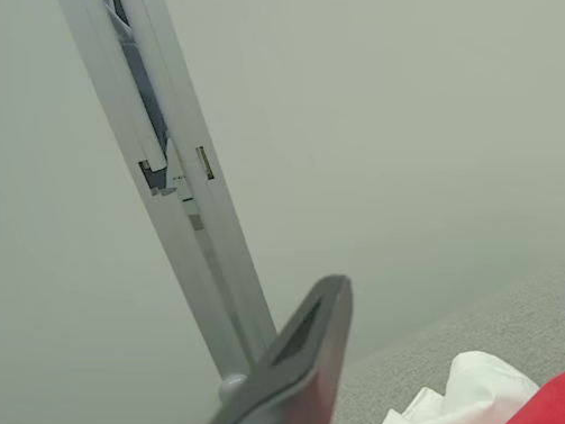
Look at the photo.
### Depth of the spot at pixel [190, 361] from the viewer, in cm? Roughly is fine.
64 centimeters

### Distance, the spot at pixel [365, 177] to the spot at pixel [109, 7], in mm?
298 millimeters

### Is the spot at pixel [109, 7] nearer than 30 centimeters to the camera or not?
no

